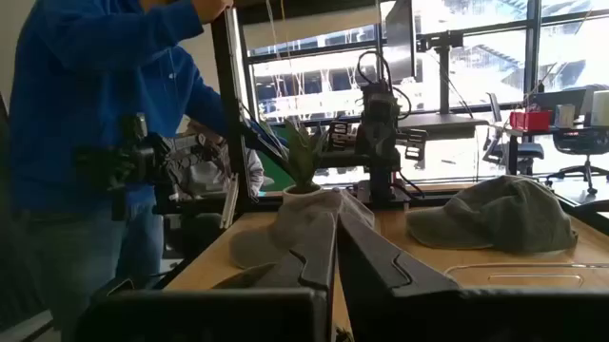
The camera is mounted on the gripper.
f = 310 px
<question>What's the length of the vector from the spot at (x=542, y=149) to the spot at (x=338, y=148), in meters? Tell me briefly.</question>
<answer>They're about 3.26 metres apart.</answer>
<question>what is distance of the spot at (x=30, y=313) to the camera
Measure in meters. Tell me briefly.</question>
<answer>I'd say 1.82 metres.</answer>
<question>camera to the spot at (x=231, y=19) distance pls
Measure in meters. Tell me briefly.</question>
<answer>The spot at (x=231, y=19) sits about 0.72 metres away.</answer>
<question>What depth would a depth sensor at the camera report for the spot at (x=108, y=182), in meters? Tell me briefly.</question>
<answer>0.60 metres or so.</answer>
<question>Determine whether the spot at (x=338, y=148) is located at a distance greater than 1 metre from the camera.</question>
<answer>no</answer>
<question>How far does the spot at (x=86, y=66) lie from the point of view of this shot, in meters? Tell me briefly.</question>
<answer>The spot at (x=86, y=66) sits about 0.57 metres away.</answer>
